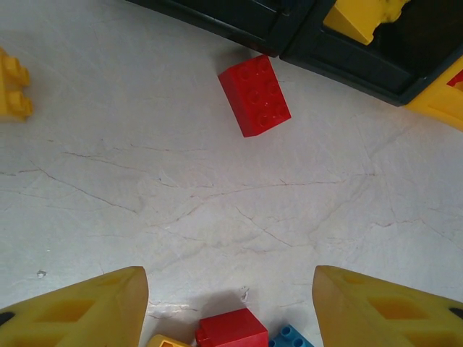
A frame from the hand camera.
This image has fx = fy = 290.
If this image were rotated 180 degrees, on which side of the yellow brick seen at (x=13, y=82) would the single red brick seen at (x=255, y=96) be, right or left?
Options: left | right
left
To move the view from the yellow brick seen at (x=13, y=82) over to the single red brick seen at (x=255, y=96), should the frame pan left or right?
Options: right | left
right
